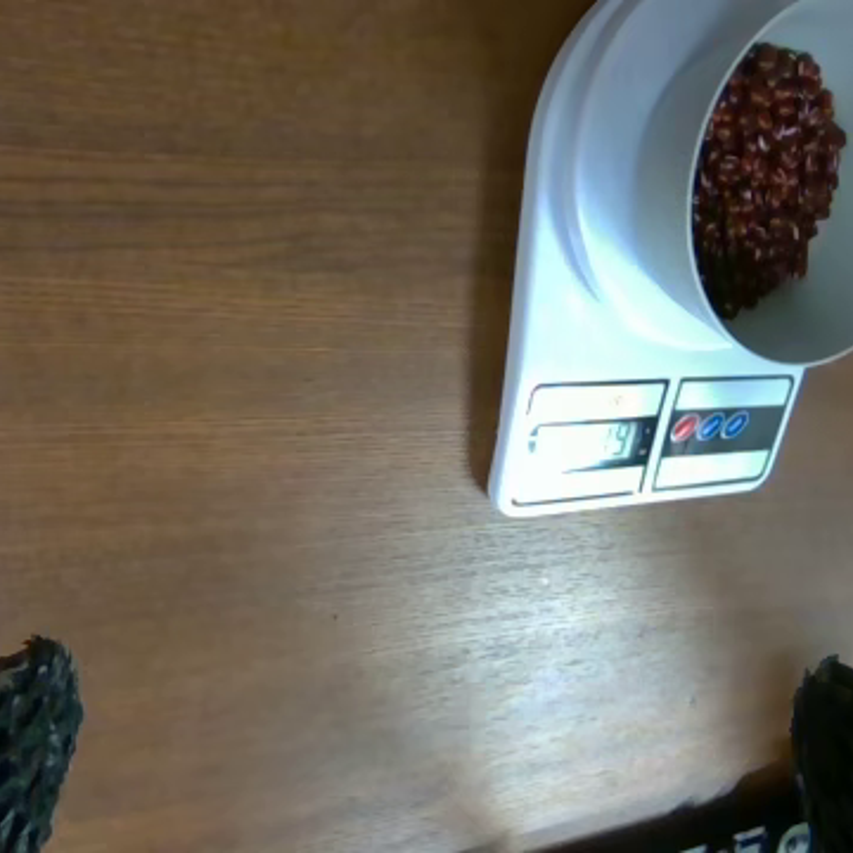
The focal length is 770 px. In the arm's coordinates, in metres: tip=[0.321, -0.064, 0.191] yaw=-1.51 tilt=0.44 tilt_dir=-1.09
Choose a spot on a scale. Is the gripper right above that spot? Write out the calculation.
Scale: at (645, 406)
Where the gripper would land: (223, 371)
Gap right in the picture ~ 0.172 m
Gap up in the picture ~ -0.023 m
Picture right, in the arm's axes = (cos(yaw), sin(yaw)) = (cos(-1.51), sin(-1.51)) = (0.061, -0.998)
Picture up, in the arm's axes = (-sin(yaw), cos(yaw)) = (0.998, 0.061)
Move = gap right * picture right + gap up * picture up = 0.172 * (0.061, -0.998) + (-0.023) * (0.998, 0.061) = (-0.012, -0.173) m
Goal = tip + move = (0.321, -0.064) + (-0.012, -0.173) = (0.309, -0.237) m
Distance to move = sqrt((-0.012)**2 + (-0.173)**2) = 0.173 m
Lined up (within 0.02 m)? 0.173 >= 0.02, so no
